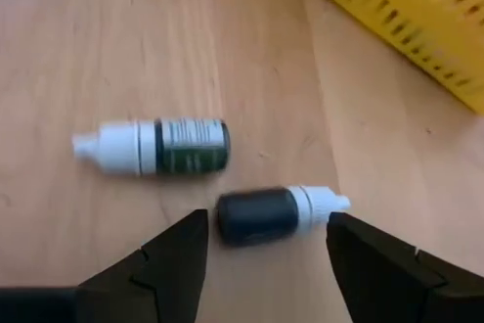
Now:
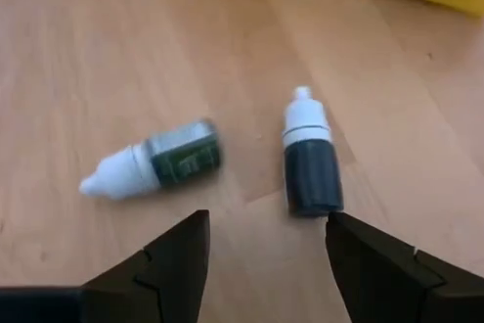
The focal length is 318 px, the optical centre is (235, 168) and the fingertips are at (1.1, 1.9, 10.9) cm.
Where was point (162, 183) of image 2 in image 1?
[158, 170]
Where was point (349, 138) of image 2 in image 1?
[341, 181]
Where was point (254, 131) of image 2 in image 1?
[260, 147]
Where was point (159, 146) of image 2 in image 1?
[169, 134]
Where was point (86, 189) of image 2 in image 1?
[81, 151]
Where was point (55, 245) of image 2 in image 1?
[22, 193]
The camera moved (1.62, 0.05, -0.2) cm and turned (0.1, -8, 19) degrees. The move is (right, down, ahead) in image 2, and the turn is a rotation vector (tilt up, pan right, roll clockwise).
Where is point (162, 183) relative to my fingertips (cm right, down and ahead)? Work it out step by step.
Same point in image 1: (158, 170)
Lens distortion: small
Corrected for the turn = (158, 170) rotated by (-0.1, 8, -19) degrees = (208, 188)
Shift in x = 208 - 162 = 46 px
Pixels from centre = 208 - 235 = -27 px
Depth = (focal length * move right - pixels from centre * move ahead) / shift = (318 * 1.62 - (-27) * (-0.2)) / 46 = (515.16 - 5.4) / 46 = 509.76 / 46 = 11.1 cm
Right of the camera = (x - centre x) * depth / focal length = (162 - 235) * 11.1 / 318 = -2.5 cm
Down from the camera = (y - centre y) * depth / focal length = (183 - 168) * 11.1 / 318 = 0.5 cm
From the fingertips = (right, down, depth) - fingertips = (-2.5, 0.5, 11.1) - (1.1, 1.9, 10.9) = (-3.6, -1.4, 0.2) cm
Would the fingertips close on that exact spot? maybe
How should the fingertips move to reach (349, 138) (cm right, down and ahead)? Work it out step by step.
Same point in image 1: (341, 181)
Lens distortion: small
Corrected for the turn = (341, 181) rotated by (-0.1, 8, -19) degrees = (391, 137)
Shift in x = 391 - 349 = 42 px
Pixels from centre = 391 - 235 = 156 px
Depth = (focal length * move right - pixels from centre * move ahead) / shift = (318 * 1.62 - 156 * (-0.2)) / 42 = (515.16 - (-31.2)) / 42 = 546.36 / 42 = 13.0 cm
Right of the camera = (x - centre x) * depth / focal length = (349 - 235) * 13.0 / 318 = 4.7 cm
Down from the camera = (y - centre y) * depth / focal length = (138 - 168) * 13.0 / 318 = -1.2 cm
From the fingertips = (right, down, depth) - fingertips = (4.7, -1.2, 13.0) - (1.1, 1.9, 10.9) = (3.6, -3.1, 2.1) cm
Would the fingertips close on that exact spot? no
